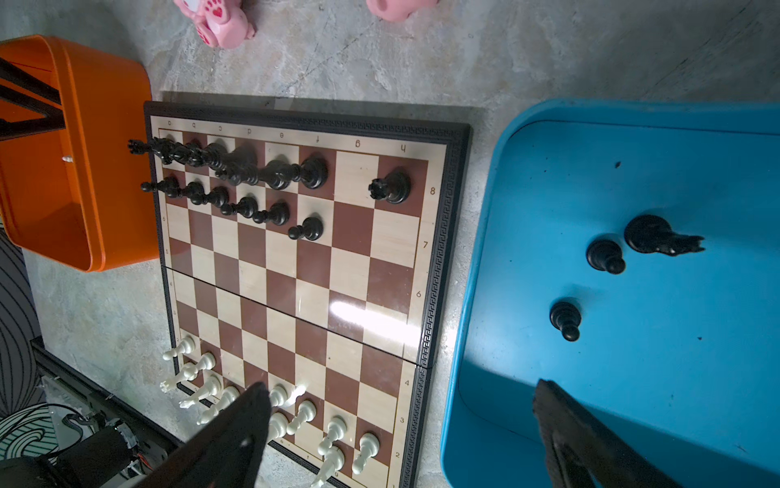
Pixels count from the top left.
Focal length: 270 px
* **TCP line-up move for the pink kitty figurine at (220,21):** 114 mm to the left, 126 mm up
* **jaw tips to the orange tray at (96,238) forward along the tool axis:** 157 mm
* **the pink kitty figurine at (220,21) camera depth:** 178 mm
* **required lateral move for the blue tray at (672,360):** right
* **fingers to the board at (318,316) forward along the tool axis:** 104 mm
* **the blue tray at (672,360) distance along gripper axis:** 39 mm
* **the orange tray at (96,238) horizontal offset from tool tip:** 265 mm to the left
